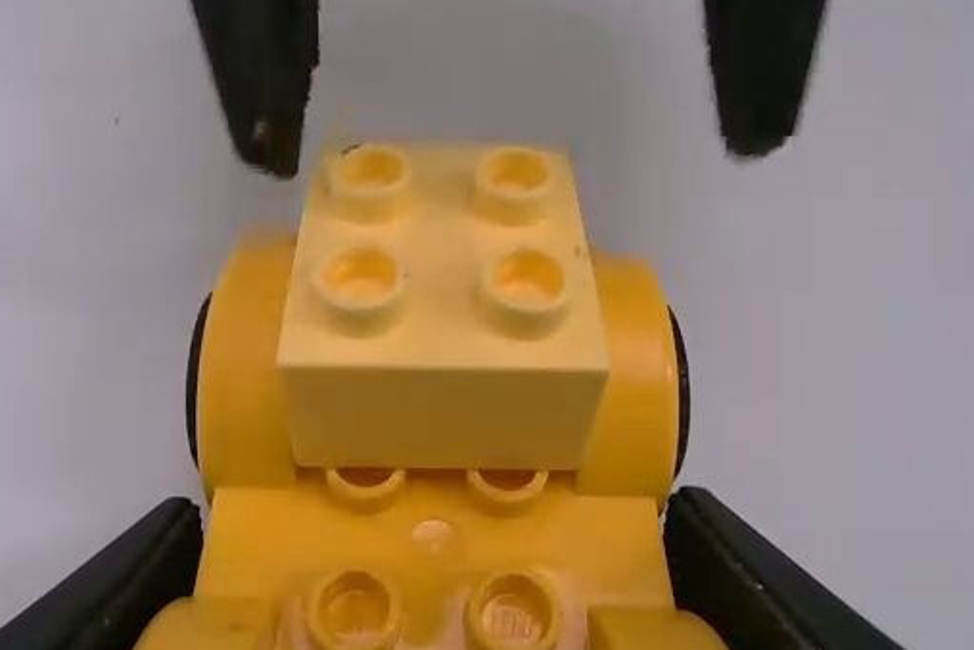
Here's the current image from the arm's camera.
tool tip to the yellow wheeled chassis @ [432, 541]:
18 millimeters
